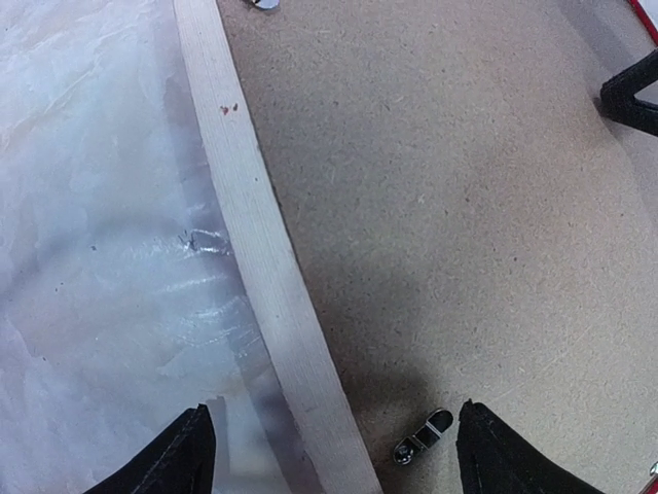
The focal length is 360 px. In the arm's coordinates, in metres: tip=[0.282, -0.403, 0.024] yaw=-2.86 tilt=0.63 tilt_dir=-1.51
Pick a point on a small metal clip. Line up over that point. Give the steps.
Small metal clip: at (423, 436)
Spot straight below the gripper: (334, 427)
Gap right in the image ~ 0.029 m
Gap up in the image ~ -0.008 m
Image right, in the arm's axes = (cos(yaw), sin(yaw)) = (cos(-2.86), sin(-2.86)) = (-0.961, -0.278)
Image up, in the arm's axes = (-sin(yaw), cos(yaw)) = (0.278, -0.961)
Move = gap right * image right + gap up * image up = 0.029 * (-0.961, -0.278) + (-0.008) * (0.278, -0.961) = (-0.030, 0.000) m
Target = tip + move = (0.282, -0.403) + (-0.030, 0.000) = (0.252, -0.403) m
Length of the move = sqrt((-0.030)**2 + 0.000**2) = 0.030 m
Already lined up (within 0.02 m)? 0.030 >= 0.02, so no
